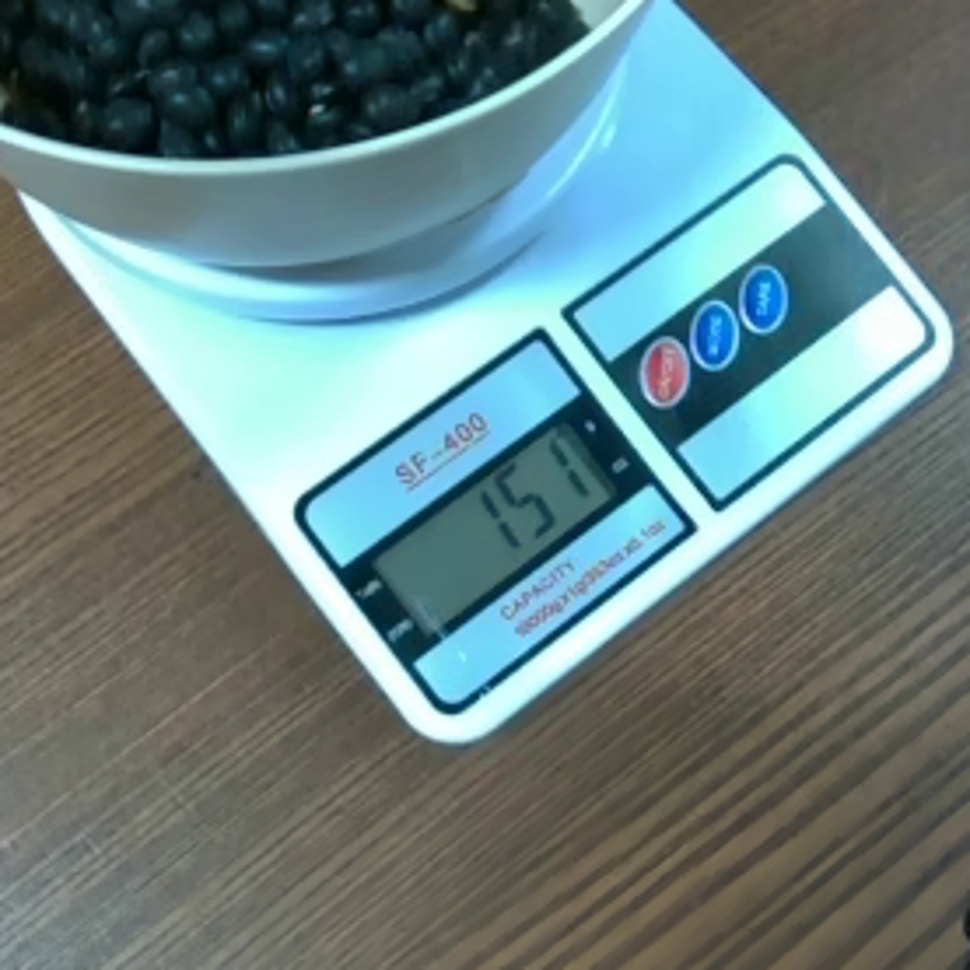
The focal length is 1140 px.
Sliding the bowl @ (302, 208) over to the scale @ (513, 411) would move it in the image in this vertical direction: down.
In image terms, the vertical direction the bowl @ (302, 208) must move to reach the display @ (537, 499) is down.
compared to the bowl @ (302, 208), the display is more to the right in this shot.
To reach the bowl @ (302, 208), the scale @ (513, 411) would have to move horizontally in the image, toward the left.
